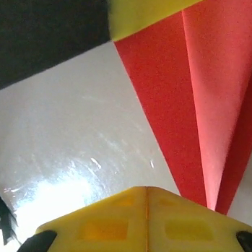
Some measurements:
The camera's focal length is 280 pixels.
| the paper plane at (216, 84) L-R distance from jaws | Right 1 inch |
